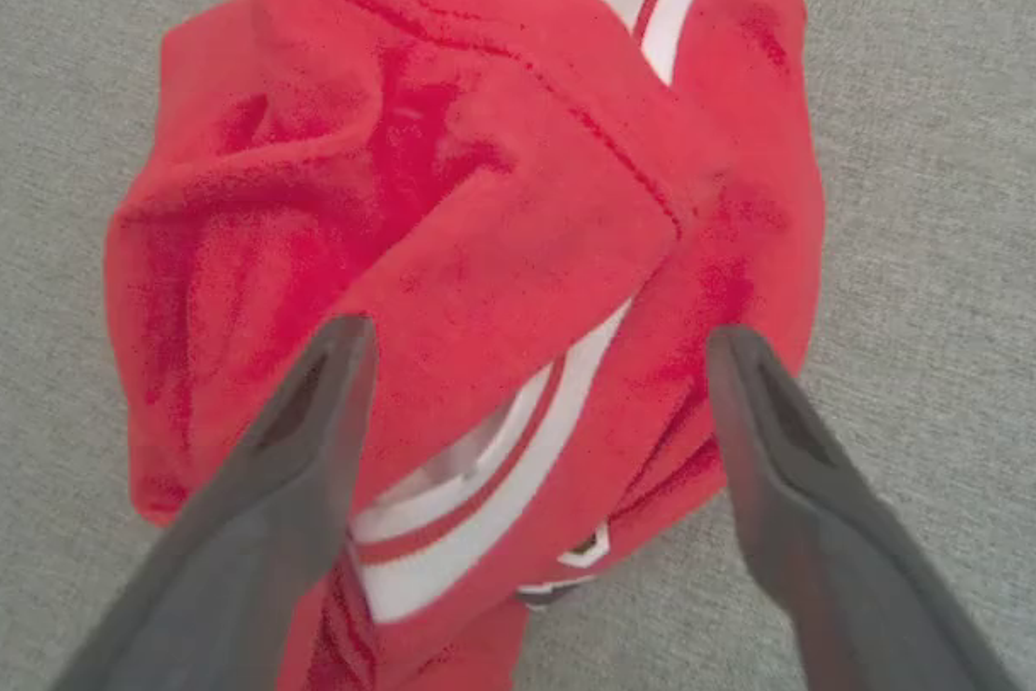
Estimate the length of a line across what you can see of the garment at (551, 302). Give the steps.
Real size: about 12.2 cm
Endpoints: (107, 247), (806, 334)
Apparent size = sqrt((806 - 107)^2 + (334 - 247)^2) = 704 px
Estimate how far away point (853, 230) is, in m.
0.191
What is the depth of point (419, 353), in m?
0.119
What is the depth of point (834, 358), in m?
0.178
